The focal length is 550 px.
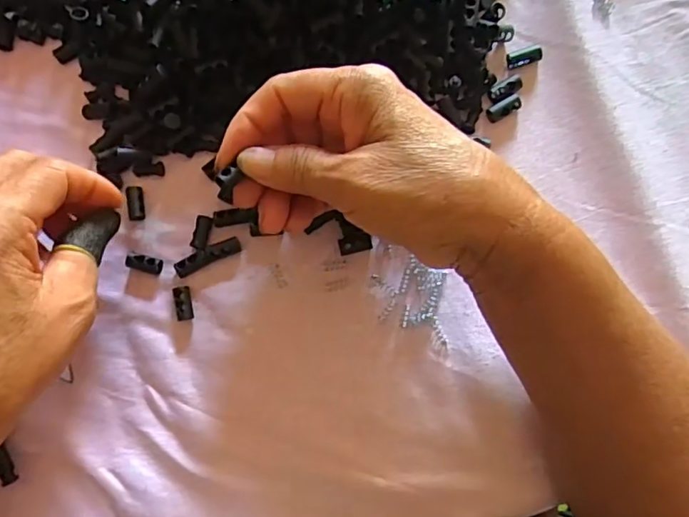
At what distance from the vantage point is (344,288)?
11.82 inches

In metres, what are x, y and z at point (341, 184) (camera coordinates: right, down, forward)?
(-0.001, -0.030, 0.223)

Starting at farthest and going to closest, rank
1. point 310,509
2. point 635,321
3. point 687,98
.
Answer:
point 687,98 > point 310,509 > point 635,321

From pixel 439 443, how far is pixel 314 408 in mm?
67

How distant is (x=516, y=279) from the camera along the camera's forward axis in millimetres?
230

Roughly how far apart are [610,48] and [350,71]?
6.82 inches

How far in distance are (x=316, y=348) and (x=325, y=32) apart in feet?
0.55

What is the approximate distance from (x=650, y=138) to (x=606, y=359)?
5.69 inches

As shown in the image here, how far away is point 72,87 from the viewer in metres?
0.32

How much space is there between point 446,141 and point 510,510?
0.19 metres

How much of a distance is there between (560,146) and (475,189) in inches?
4.75

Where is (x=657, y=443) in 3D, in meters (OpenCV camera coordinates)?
(0.130, 0.077, 0.228)

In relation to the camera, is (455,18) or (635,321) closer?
(635,321)

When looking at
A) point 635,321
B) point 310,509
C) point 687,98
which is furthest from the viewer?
point 687,98

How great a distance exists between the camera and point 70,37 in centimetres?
31.3

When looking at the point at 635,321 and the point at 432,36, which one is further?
the point at 432,36

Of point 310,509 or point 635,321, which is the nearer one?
point 635,321

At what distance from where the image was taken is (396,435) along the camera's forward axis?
28.8 cm

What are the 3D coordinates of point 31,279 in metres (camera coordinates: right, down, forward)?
(-0.128, 0.009, 0.225)

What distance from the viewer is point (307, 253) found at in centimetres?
30.3

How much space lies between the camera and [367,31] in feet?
0.96

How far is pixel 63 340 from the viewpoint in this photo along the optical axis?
231mm

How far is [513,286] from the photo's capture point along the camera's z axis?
233mm
